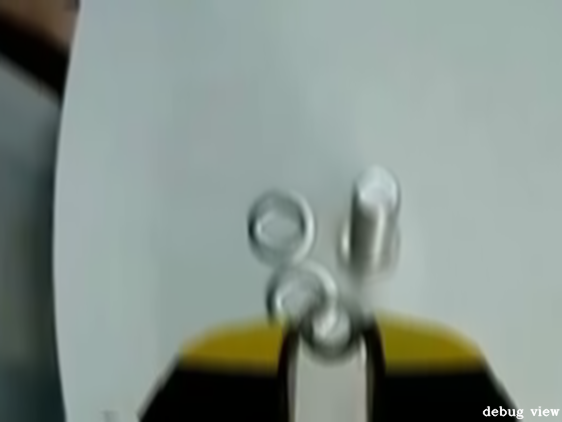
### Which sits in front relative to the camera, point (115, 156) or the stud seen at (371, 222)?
the stud seen at (371, 222)

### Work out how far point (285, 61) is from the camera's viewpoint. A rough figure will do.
291 millimeters

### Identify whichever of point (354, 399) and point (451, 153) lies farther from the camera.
point (451, 153)

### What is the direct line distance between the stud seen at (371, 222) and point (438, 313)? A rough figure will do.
72 millimeters

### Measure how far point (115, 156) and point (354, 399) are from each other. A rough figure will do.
198 millimeters

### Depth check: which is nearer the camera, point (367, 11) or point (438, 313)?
point (438, 313)

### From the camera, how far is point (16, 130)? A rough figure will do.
269 millimeters

